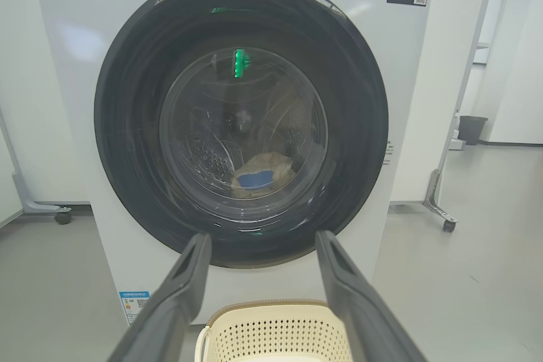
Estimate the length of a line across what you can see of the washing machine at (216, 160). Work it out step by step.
True size ≈ 56.9 cm
Edges: (79, 160), (396, 160)
Size in the image = 396 - 79 = 317 px
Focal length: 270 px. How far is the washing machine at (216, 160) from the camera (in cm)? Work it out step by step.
Depth = focal length × true size / size in the image = 270 × 56.9 / 317 = 48.5 cm
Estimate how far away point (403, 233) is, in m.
1.13
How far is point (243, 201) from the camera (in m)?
0.56
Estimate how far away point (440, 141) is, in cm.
112.9
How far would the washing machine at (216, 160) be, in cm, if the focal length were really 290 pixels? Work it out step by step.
Depth = focal length × true size / size in the image = 290 × 56.9 / 317 = 52.1 cm
